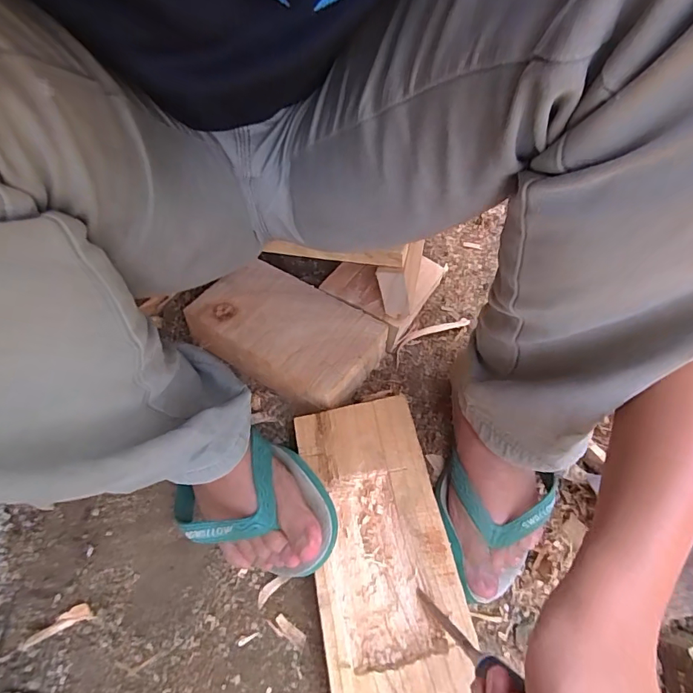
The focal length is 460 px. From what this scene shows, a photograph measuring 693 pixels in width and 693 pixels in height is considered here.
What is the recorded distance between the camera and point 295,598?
0.433 m

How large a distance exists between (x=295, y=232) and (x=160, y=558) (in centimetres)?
33.8

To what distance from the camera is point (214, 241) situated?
1.152 ft

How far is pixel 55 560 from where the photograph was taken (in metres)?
0.446

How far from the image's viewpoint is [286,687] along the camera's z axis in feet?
1.307

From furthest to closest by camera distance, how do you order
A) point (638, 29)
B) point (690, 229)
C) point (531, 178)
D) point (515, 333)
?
point (515, 333) → point (531, 178) → point (690, 229) → point (638, 29)

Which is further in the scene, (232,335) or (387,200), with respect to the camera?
(232,335)

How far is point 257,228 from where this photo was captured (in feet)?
1.338

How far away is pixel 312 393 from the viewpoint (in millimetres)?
481

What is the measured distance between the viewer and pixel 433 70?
0.189 m

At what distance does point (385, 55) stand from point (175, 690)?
482mm

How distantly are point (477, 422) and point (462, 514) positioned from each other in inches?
3.37

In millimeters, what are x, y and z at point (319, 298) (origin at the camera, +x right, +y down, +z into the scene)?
(-31, -59, 554)

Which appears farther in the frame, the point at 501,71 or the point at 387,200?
the point at 387,200

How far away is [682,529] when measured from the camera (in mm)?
238

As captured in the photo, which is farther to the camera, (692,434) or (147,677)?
(147,677)

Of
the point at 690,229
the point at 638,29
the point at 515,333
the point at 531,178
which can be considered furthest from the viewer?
the point at 515,333

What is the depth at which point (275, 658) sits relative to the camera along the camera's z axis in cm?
40.8

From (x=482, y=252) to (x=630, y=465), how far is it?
1.481 feet

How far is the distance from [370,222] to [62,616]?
429mm

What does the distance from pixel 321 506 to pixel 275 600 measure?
0.111m

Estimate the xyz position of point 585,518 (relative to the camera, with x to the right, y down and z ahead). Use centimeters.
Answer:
(22.8, 16.3, 44.5)

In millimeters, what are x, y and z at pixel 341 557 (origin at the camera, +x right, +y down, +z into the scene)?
(-4, 184, 412)
